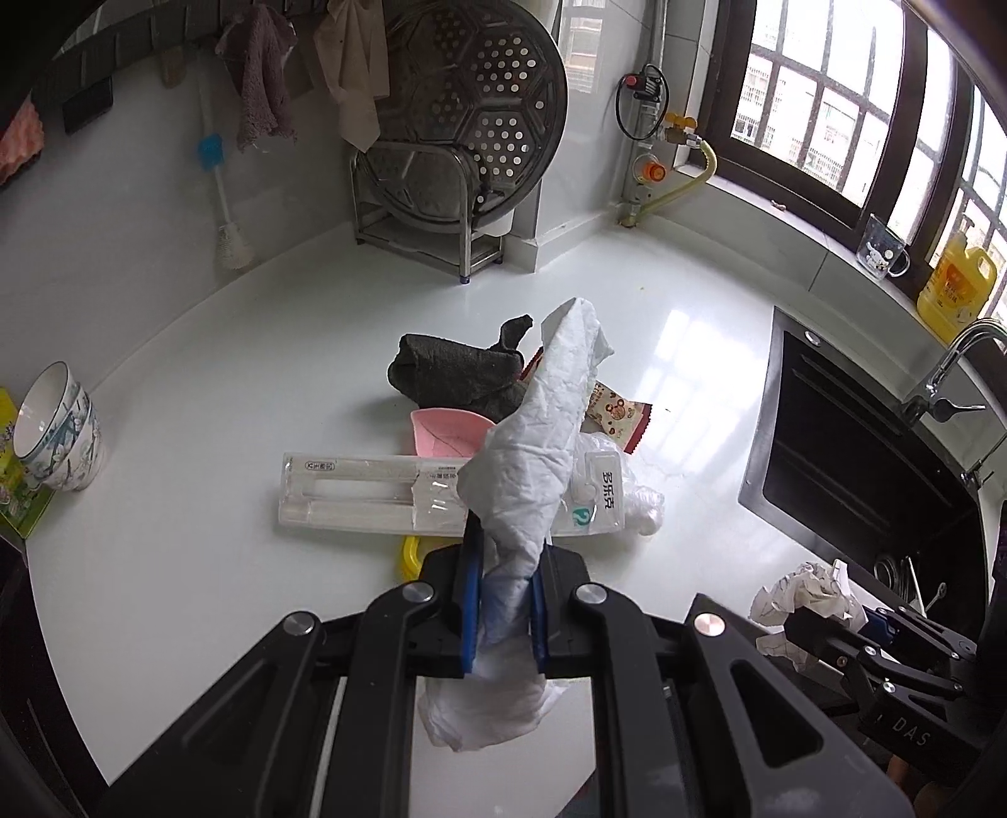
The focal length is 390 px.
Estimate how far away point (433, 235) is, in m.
0.472
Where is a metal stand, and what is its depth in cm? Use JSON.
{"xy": [454, 158], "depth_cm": 33.3}
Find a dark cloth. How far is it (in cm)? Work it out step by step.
Pixel: (454, 374)
Edges: (395, 356), (522, 370)
Apparent span = sqrt((522 - 395)^2 + (370 - 356)^2) = 128 px
True span ≈ 10.0 cm
Depth = focal length * true span / apparent span = 390 * 10.0 / 128 = 30.5 cm
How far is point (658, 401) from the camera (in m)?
0.350
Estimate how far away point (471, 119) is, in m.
0.317
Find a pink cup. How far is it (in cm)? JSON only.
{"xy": [443, 431], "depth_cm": 29.9}
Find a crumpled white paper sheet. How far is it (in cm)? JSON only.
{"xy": [534, 453], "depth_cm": 10.0}
